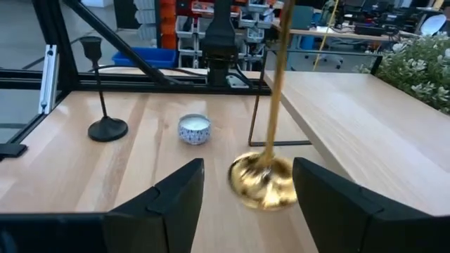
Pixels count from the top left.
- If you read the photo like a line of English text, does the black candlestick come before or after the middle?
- Before.
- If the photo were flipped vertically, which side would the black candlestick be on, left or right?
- Left.
